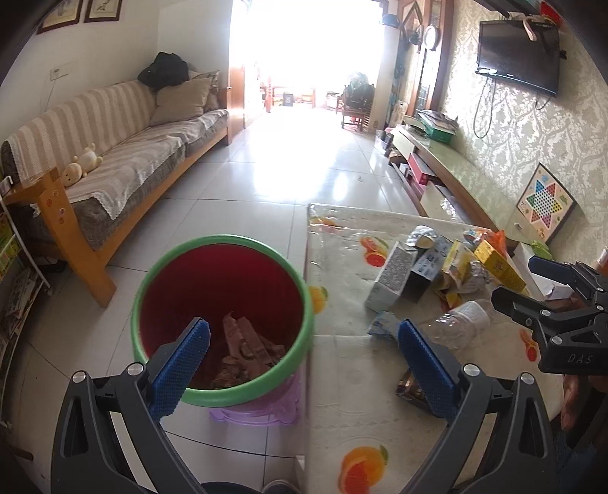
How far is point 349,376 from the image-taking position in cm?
24.0

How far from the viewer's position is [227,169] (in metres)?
1.57

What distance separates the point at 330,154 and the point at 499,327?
77.36 inches

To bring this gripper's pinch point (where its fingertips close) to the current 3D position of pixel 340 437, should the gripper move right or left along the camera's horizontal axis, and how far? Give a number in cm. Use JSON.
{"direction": "right", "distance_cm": 3.7}

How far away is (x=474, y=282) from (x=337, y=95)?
4510mm

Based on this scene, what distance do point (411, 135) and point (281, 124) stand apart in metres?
1.92

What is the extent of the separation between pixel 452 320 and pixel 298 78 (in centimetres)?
475.3

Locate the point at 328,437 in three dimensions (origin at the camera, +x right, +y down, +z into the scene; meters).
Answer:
(0.025, 0.187, 0.186)

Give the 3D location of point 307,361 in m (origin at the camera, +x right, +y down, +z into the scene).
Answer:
(0.004, 0.124, 0.255)

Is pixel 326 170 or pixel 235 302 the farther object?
pixel 326 170

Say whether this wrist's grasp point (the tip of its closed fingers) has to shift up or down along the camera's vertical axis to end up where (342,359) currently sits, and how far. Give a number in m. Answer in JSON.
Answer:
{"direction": "down", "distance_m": 0.087}

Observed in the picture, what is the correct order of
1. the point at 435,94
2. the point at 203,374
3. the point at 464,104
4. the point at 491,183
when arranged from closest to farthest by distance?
the point at 203,374
the point at 491,183
the point at 464,104
the point at 435,94

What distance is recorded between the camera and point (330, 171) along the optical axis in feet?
5.50

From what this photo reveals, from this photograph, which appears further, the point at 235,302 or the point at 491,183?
the point at 491,183

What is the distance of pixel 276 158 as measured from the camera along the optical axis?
178.7cm

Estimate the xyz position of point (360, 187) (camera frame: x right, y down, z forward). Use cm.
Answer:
(38.5, -46.6, 152.3)

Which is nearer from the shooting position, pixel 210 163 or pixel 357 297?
pixel 357 297

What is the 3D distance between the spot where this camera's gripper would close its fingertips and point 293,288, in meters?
0.18

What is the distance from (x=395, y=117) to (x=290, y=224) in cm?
242.0

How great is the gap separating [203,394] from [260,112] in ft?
12.45

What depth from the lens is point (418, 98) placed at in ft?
5.76

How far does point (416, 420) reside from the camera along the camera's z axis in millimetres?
196

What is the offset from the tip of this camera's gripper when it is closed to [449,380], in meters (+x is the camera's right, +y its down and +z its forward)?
(0.050, 0.008, -0.070)

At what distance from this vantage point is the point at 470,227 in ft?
1.65

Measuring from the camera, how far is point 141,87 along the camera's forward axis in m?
1.09

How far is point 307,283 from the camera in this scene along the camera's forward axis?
0.34 meters

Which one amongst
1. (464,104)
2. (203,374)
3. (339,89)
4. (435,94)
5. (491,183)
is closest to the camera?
(203,374)
